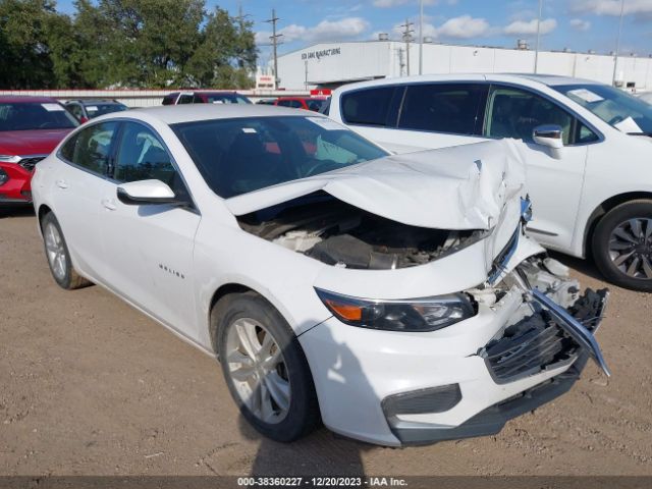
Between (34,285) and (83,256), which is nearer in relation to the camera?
(83,256)

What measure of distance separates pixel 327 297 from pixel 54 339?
2.62 metres

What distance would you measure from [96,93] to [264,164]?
33647 mm

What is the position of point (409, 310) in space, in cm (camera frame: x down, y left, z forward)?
(28, -35, 237)

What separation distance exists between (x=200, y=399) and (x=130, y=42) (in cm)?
4636

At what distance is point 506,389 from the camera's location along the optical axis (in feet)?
7.96

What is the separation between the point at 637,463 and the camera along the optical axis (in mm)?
2627

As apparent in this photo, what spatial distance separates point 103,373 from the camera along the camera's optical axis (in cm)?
357

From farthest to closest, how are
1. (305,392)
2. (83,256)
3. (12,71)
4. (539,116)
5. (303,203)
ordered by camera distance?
(12,71) → (539,116) → (83,256) → (303,203) → (305,392)

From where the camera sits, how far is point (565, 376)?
2.70m

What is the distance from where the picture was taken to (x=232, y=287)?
2.85 meters

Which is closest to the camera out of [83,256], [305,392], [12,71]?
[305,392]

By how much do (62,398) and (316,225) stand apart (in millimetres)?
1824

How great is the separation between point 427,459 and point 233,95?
18387 mm

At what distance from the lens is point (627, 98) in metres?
5.56

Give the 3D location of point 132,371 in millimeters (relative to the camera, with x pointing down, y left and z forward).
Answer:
(817, 1243, 3584)

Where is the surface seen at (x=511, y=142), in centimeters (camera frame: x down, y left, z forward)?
(-67, -121, 362)

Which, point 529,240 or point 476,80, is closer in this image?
point 529,240

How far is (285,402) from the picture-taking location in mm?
2699

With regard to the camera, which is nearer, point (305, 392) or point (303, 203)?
point (305, 392)

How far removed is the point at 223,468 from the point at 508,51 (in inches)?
2762

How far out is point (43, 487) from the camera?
2559mm

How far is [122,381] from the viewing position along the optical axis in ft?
11.4
